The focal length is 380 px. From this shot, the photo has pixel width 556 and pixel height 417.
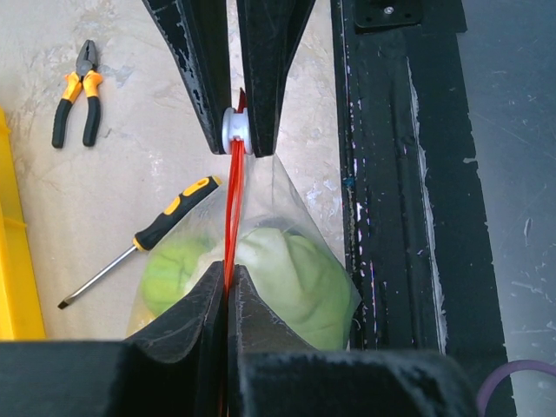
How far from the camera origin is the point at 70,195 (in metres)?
0.390

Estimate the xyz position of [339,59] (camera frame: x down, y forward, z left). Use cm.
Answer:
(-16.2, 41.4, -6.6)

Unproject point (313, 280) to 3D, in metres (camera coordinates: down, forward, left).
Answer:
(0.034, 0.180, -0.016)

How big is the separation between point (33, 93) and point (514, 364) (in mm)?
558

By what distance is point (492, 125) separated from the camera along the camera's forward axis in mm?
371

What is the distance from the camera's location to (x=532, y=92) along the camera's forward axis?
1.239 ft

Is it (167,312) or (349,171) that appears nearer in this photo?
(167,312)

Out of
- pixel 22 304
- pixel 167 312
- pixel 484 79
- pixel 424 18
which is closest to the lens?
pixel 167 312

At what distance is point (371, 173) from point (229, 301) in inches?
11.44

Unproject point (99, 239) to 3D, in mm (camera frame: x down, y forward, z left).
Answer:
(32, 373, 185)

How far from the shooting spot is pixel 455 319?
32.3 cm

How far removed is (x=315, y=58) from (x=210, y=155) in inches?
6.28

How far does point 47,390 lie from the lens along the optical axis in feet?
0.093

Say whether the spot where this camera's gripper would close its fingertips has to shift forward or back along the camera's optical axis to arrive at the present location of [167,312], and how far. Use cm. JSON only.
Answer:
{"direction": "back", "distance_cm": 5.6}

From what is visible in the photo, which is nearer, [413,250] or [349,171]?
[413,250]

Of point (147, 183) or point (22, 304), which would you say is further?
point (147, 183)

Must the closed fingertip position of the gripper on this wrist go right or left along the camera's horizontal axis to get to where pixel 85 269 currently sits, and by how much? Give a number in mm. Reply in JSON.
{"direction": "left", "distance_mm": 176}

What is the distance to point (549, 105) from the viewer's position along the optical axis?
37.2 cm

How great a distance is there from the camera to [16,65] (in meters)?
0.452

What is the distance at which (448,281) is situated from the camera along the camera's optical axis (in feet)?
1.089

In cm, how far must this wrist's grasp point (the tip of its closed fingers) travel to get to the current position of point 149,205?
26.1

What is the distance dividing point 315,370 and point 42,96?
519 mm

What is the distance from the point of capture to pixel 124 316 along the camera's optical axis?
1.138 ft

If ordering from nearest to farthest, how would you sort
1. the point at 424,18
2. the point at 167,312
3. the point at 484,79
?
the point at 167,312 → the point at 484,79 → the point at 424,18

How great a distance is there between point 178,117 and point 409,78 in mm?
247

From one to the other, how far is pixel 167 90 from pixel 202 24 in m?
0.349

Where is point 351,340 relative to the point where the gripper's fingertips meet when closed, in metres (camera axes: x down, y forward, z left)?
(0.089, 0.181, -0.082)
